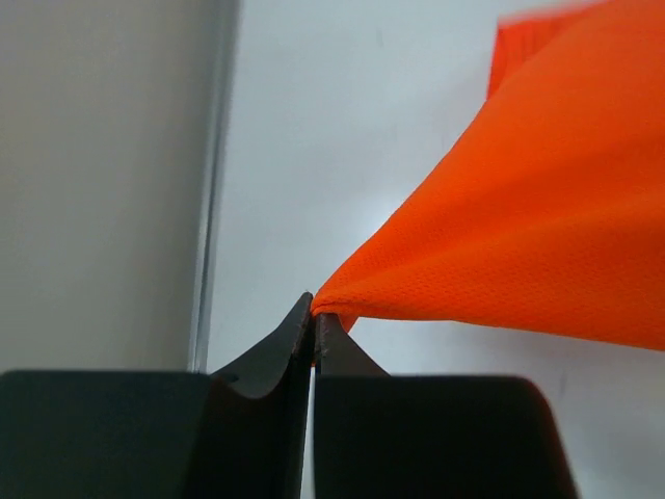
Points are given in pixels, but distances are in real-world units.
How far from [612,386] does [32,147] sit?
0.432 metres

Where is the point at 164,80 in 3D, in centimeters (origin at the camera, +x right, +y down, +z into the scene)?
(-16.8, -17.3, 40.5)

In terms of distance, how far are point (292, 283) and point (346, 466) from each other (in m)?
0.322

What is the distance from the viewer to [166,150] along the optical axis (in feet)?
1.359

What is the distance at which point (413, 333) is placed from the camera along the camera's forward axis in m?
0.297

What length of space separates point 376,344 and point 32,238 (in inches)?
11.01

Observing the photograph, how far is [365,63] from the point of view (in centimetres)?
32.4

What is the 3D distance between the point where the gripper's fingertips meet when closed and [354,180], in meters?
0.192

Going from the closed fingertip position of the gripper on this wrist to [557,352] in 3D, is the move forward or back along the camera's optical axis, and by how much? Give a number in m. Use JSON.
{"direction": "forward", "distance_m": 0.102}

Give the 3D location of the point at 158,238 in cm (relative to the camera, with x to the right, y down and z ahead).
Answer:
(-17.7, -1.5, 41.3)

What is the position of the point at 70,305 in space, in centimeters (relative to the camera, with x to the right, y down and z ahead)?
(-22.3, 4.4, 34.4)

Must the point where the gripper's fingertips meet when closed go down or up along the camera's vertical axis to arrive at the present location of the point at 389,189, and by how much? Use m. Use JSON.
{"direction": "up", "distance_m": 0.065}

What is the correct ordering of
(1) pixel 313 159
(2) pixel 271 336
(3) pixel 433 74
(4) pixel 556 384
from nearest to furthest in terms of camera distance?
1. (2) pixel 271 336
2. (4) pixel 556 384
3. (3) pixel 433 74
4. (1) pixel 313 159

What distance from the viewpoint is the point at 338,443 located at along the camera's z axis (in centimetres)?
3.0

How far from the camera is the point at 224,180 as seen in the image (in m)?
0.392

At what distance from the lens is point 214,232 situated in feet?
1.312

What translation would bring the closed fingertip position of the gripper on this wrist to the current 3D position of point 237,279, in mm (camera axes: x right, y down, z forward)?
(-82, 7, 230)

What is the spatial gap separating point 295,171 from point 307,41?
0.374 feet

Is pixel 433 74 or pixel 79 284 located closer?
pixel 433 74

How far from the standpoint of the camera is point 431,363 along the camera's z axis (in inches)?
11.41

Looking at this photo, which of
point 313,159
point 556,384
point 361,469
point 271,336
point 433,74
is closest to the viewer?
point 361,469

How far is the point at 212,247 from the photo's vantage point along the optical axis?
0.402m

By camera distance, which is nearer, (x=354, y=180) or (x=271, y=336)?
(x=271, y=336)

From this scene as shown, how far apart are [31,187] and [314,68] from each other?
24.5 centimetres

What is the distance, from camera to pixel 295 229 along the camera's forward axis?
1.148 ft

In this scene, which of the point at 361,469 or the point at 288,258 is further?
the point at 288,258

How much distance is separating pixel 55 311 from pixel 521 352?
35.8 centimetres
